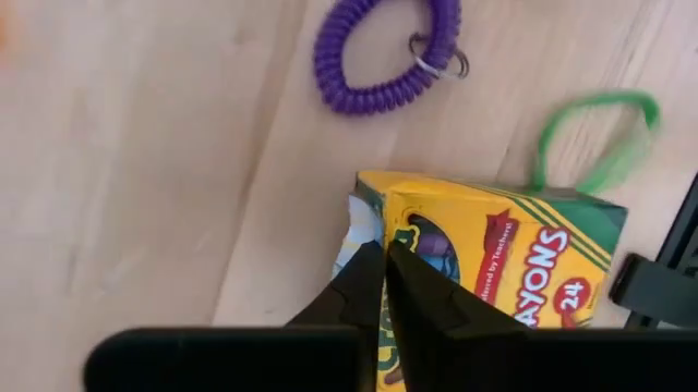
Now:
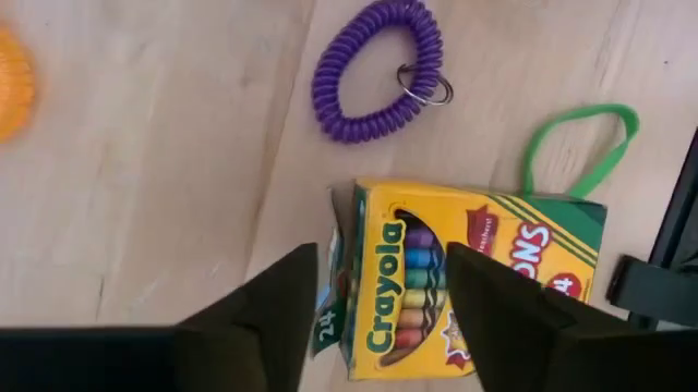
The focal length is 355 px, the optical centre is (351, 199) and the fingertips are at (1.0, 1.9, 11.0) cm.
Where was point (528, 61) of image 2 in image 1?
[551, 36]
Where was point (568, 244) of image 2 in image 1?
[585, 248]
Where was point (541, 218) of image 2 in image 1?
[562, 222]
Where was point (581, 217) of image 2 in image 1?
[602, 221]
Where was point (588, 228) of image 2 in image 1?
[607, 232]
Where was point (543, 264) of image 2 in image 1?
[557, 268]
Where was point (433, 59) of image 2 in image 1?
[449, 27]
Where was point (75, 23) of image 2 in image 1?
out of view
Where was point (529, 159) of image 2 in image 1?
[543, 146]
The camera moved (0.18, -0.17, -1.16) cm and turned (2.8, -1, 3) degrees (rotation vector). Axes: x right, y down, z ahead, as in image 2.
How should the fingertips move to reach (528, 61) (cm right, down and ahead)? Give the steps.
Same point in image 1: (551, 36)
Lens distortion: small
With the camera's turn undone = (551, 36) rotated by (-2.8, 1, -3) degrees = (547, 45)
Parallax in x = 547 - 528 = 19 px
Pixels from centre = 547 - 351 = 196 px
Depth = (focal length · move right - pixels from centre · move ahead) / parallax = (355 · 0.18 - 196 · (-1.16)) / 19 = (63.9 - (-227.36)) / 19 = 291.26 / 19 = 15.3 cm
Right of the camera = (x - centre x) · depth / focal length = (528 - 351) · 15.3 / 355 = 7.6 cm
Down from the camera = (y - centre y) · depth / focal length = (61 - 199) · 15.3 / 355 = -5.9 cm
From the fingertips = (right, down, depth) - fingertips = (7.6, -5.9, 15.3) - (1.0, 1.9, 11.0) = (6.6, -7.8, 4.3) cm
Between the fingers? no
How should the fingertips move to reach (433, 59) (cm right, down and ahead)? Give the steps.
Same point in image 1: (449, 27)
Lens distortion: small
With the camera's turn undone = (449, 27) rotated by (-2.8, 1, -3) degrees = (445, 42)
Parallax in y = 42 - 59 = -17 px
Pixels from centre = 42 - 199 = -157 px
Depth = (focal length · move down - pixels from centre · move ahead) / parallax = (355 · (-0.17) - (-157) · (-1.16)) / (-17) = (-60.35 - 182.12) / (-17) = -242.47 / (-17) = 14.3 cm
Right of the camera = (x - centre x) · depth / focal length = (433 - 351) · 14.3 / 355 = 3.3 cm
Down from the camera = (y - centre y) · depth / focal length = (59 - 199) · 14.3 / 355 = -5.6 cm
From the fingertips = (right, down, depth) - fingertips = (3.3, -5.6, 14.3) - (1.0, 1.9, 11.0) = (2.3, -7.5, 3.3) cm
Between the fingers? no
